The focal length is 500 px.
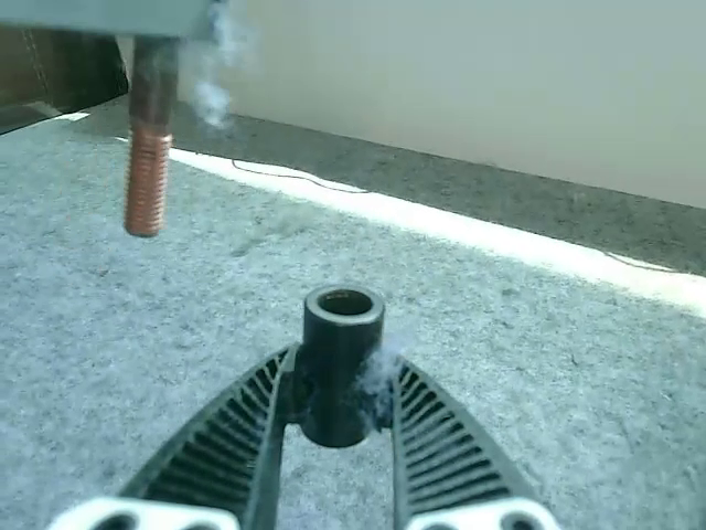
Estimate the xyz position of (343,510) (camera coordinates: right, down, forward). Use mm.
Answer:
(-9, 102, 207)

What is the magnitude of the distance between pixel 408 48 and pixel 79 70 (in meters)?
0.468

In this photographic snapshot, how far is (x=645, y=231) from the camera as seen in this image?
372 millimetres

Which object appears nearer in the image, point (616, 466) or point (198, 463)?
point (198, 463)

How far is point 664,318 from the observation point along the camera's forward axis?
295 mm

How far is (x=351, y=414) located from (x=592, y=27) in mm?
380

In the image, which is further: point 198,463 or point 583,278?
point 583,278

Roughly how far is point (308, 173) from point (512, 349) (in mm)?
271

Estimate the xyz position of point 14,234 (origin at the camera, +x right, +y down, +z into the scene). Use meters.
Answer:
(-0.280, -0.025, 0.397)

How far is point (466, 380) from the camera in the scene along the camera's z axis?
0.855 feet

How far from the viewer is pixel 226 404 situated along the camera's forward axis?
0.097m

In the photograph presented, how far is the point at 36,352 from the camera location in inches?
11.34

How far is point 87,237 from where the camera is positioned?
390mm

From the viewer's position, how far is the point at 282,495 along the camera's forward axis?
0.214 meters

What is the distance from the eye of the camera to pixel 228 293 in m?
0.326

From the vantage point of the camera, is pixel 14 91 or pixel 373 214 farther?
pixel 14 91

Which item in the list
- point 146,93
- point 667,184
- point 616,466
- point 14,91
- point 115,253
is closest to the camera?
point 146,93

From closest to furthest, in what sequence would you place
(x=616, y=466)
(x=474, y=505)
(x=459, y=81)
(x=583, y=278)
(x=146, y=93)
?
(x=474, y=505), (x=146, y=93), (x=616, y=466), (x=583, y=278), (x=459, y=81)

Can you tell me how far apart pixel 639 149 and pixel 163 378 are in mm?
386

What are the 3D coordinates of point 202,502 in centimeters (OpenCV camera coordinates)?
(-2.5, 3.7, 7.8)

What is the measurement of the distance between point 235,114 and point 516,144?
1.154 feet

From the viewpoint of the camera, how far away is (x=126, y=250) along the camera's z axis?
37.4 cm

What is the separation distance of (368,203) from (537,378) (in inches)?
8.38
